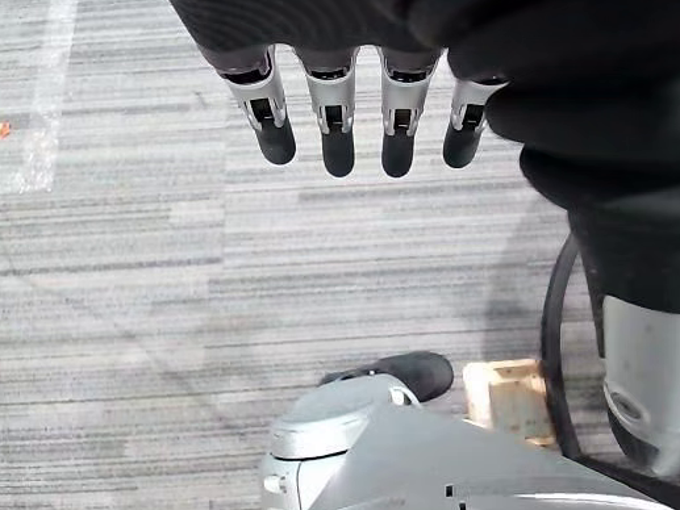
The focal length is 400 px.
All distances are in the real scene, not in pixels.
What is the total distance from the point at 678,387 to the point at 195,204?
66.4 cm

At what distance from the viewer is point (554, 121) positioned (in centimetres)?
5.6

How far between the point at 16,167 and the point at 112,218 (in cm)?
19.9

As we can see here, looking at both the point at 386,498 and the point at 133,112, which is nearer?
the point at 386,498

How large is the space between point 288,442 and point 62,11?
3.073 ft

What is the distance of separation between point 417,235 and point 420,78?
1.554ft

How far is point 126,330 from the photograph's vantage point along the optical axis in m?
0.61

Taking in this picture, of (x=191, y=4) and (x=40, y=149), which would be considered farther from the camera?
(x=40, y=149)

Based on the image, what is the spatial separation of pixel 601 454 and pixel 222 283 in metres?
0.57

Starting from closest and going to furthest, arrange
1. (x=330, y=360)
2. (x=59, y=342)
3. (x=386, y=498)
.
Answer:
(x=386, y=498)
(x=330, y=360)
(x=59, y=342)

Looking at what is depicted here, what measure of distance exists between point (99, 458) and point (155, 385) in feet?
0.37

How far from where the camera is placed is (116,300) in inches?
24.58

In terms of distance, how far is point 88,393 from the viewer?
58.9 centimetres

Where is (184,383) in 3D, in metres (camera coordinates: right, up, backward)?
(-0.215, -0.180, -0.578)

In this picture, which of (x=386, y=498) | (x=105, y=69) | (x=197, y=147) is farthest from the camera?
(x=105, y=69)

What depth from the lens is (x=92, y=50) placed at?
772 millimetres

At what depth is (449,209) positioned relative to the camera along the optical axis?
1.999 feet

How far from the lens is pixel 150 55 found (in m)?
0.76

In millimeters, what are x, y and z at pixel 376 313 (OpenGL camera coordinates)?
(55, -86, -575)

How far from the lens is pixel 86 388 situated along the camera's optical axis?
1.942ft

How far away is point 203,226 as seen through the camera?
25.35 inches

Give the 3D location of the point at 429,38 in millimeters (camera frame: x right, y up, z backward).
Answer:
(15, 36, -67)

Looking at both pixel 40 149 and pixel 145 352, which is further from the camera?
pixel 40 149
